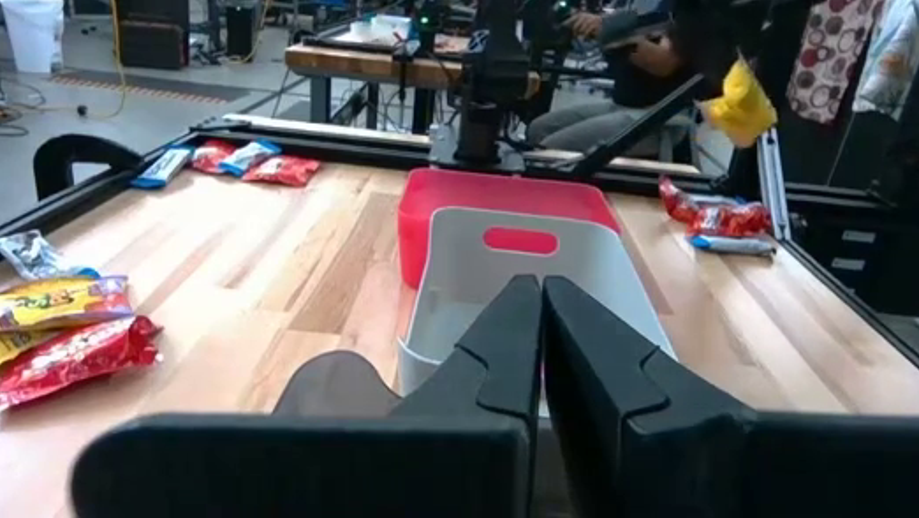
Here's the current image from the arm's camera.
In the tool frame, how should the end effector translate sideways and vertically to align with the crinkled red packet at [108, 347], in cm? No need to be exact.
left 24 centimetres / down 14 centimetres
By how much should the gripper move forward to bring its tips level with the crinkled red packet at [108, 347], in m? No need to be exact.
about 0.19 metres
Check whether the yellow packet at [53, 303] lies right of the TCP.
no
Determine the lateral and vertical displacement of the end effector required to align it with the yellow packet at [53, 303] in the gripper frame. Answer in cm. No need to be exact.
left 30 centimetres / down 13 centimetres
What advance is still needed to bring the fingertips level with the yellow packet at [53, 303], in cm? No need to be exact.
about 23 centimetres
